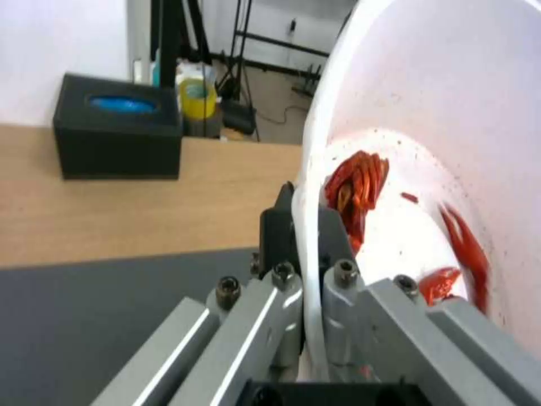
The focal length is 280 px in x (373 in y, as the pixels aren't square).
> Tell me how far it is between the bowl @ [429, 140] and the surface at [434, 21]. (Unit: m) Number only.
0.073
> Check which of the bowl @ [429, 140] and the surface at [208, 274] is farther from the camera.
surface at [208, 274]
> What's the z-distance of the surface at [419, 93] from the camera in m? Number only.
0.203
> Compare the depth of the black box @ [118, 127] and the surface at [434, 21]. Which is farther?
black box @ [118, 127]
> How far into the scene is the surface at [47, 333], counting from the camera in m? Number only.
0.360
